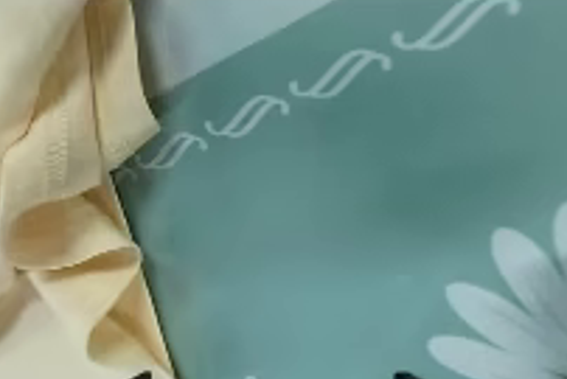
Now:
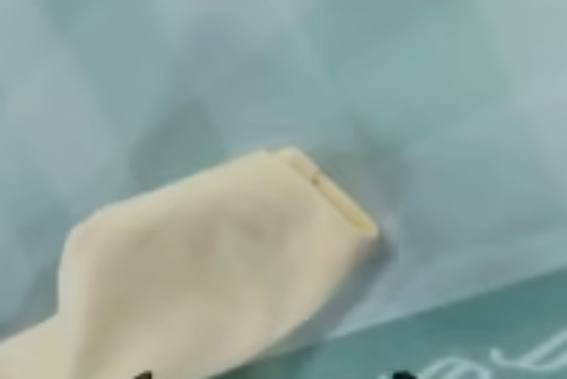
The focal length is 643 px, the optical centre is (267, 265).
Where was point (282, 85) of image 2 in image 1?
out of view
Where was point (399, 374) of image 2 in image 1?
on the gripper
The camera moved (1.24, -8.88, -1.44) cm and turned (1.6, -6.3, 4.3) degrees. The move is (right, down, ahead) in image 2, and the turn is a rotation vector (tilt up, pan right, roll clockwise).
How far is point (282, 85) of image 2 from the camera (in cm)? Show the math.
Same point in image 1: out of view, so can't triangulate
Depth by eye ≈ 18.2 cm
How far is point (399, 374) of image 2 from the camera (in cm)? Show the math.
Same point in image 1: it moves with the camera, so can't triangulate
Depth by eye ≈ 19.2 cm
